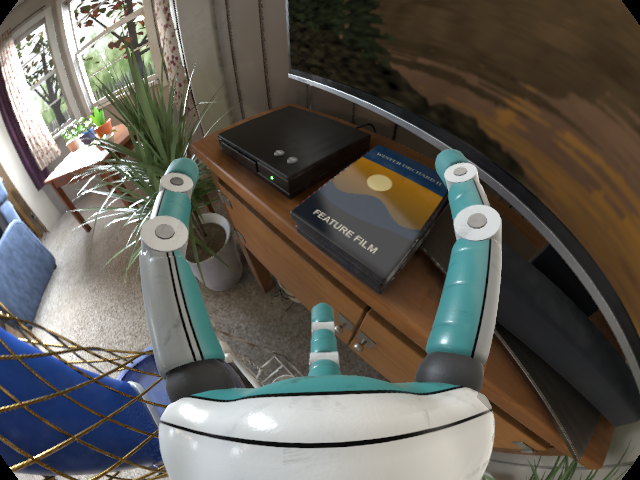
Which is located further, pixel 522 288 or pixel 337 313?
pixel 337 313

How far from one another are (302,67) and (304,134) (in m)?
0.203

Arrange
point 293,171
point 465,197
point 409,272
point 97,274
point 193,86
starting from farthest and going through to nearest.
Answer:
point 97,274 > point 193,86 > point 293,171 > point 409,272 > point 465,197

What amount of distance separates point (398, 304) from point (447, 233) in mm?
130

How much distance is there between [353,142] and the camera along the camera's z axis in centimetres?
37.4

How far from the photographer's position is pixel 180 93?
869 mm

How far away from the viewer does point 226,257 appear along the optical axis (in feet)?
2.967

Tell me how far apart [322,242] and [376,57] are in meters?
0.280

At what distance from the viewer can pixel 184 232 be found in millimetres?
71

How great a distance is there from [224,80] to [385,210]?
69.9 centimetres

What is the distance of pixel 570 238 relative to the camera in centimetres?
13.7

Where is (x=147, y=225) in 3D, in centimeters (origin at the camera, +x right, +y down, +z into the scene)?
(-5.9, -0.5, 6.4)

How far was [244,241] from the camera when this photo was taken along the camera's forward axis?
0.618 meters

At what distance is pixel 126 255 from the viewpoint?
116.3 centimetres

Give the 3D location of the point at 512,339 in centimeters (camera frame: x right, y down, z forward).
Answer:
(22.7, 11.7, 18.9)

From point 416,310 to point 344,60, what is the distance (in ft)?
1.310

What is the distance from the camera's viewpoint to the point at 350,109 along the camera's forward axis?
67.7cm

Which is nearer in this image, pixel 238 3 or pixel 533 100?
pixel 533 100

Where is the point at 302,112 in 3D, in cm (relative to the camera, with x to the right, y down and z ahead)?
(-3.9, -28.6, 46.7)

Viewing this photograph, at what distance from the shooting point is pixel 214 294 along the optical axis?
103.2 cm

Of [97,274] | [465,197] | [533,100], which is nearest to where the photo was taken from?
[465,197]

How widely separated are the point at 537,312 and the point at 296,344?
0.886 metres

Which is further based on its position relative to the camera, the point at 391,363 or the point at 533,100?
the point at 391,363
